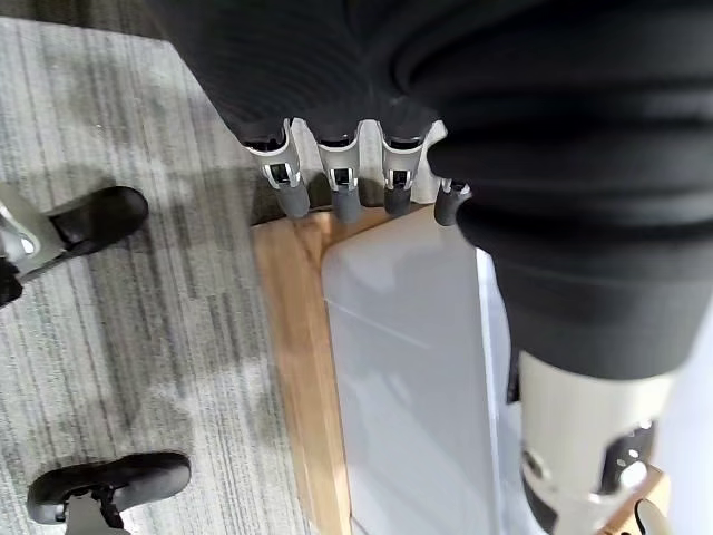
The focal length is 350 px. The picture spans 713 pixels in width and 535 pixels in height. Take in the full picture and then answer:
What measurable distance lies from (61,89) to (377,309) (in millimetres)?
503

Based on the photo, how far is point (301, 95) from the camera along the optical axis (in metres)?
0.076

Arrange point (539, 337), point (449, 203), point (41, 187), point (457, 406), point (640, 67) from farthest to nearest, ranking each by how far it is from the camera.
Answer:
point (41, 187), point (457, 406), point (449, 203), point (539, 337), point (640, 67)

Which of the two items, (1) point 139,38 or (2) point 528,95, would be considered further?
(1) point 139,38

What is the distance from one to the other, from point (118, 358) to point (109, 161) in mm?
273

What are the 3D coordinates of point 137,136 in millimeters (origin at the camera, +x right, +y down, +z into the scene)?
(-315, -211, 487)

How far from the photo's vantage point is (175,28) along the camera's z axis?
62 mm

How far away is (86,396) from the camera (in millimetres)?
484

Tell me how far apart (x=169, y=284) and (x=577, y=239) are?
0.563m

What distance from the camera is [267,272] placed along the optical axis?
1.764 feet

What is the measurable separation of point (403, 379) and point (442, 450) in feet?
0.206

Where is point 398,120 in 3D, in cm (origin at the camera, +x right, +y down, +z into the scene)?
(0.9, -4.6, 9.5)

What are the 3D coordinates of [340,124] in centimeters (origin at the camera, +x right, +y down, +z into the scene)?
(-0.7, -4.5, 9.7)

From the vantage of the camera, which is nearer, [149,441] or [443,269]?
[443,269]

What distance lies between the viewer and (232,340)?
56.4 cm

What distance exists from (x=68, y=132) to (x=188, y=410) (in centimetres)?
42.0

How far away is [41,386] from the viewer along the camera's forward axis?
461 mm

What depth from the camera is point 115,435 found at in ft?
1.646

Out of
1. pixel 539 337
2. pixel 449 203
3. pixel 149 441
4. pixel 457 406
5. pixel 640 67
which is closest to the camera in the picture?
pixel 640 67

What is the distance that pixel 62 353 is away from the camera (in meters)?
0.469

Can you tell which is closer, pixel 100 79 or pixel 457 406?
pixel 457 406

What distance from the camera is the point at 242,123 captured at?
9.0 cm

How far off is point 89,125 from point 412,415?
1.790ft
